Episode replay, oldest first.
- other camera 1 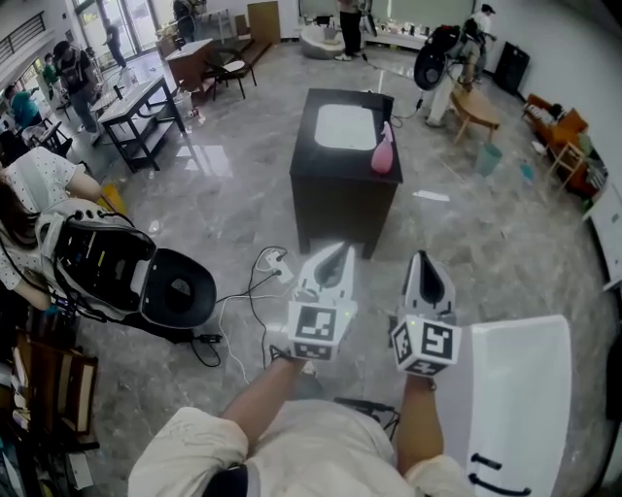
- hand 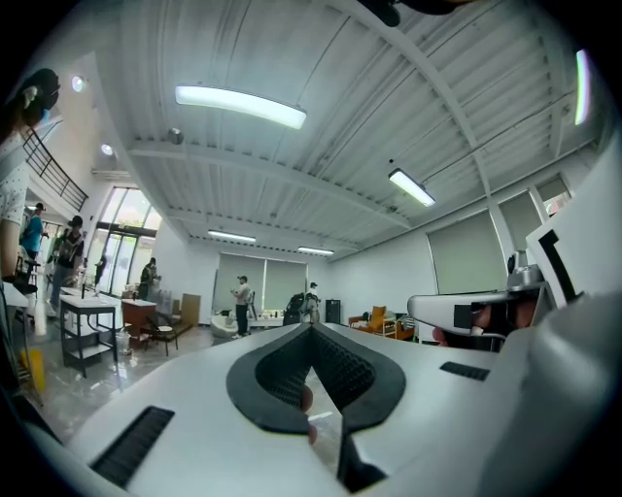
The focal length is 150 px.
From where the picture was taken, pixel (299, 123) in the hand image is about 1.09m away.
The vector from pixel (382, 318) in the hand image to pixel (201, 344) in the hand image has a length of 4.31m.
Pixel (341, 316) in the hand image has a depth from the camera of 5.34m.
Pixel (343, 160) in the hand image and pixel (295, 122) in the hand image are 0.97m apart.
